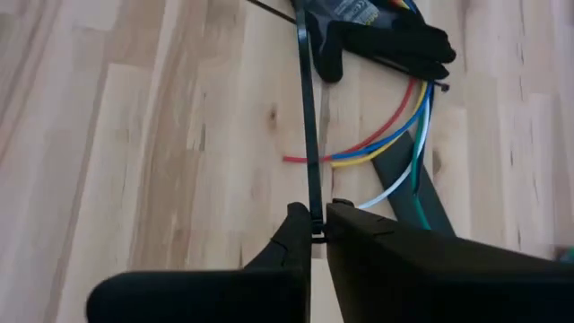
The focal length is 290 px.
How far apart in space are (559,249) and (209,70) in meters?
0.442

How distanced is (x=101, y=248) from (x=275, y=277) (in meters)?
0.292

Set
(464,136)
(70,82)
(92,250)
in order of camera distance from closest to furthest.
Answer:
(92,250) → (70,82) → (464,136)

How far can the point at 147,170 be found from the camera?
28.2cm

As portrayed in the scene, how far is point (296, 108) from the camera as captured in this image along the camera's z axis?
314 mm

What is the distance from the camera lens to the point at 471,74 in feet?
1.159

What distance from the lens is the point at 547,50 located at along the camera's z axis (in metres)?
0.375

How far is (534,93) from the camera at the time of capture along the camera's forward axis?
14.22 inches

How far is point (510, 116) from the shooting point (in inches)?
13.82

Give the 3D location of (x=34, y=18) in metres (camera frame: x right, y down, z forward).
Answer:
(-0.258, -0.147, 0.293)

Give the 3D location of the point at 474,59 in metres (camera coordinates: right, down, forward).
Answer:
(0.233, -0.129, 0.358)

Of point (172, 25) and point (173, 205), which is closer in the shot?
point (173, 205)

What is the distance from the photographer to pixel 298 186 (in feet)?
0.984

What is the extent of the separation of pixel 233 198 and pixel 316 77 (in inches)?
6.29

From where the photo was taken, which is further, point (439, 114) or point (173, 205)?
point (439, 114)

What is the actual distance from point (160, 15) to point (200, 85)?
0.091 meters

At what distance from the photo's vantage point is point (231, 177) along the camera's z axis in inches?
11.51
